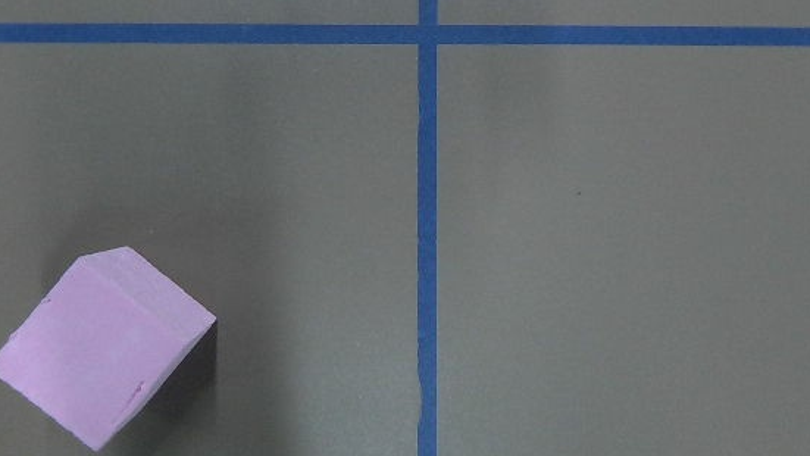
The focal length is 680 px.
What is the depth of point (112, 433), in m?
0.29
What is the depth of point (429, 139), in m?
0.35
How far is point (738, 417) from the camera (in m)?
0.37
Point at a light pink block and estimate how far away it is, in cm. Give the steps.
Position in the image: (113, 328)
Endpoints: (44, 409), (160, 272)
Size in pixels = √((160 - 44)² + (409 - 272)²) = 180 px
Actual size ≈ 8.0 cm
Depth = focal length · actual size / size in pixels = 680 · 8.0 / 180 = 30.2 cm
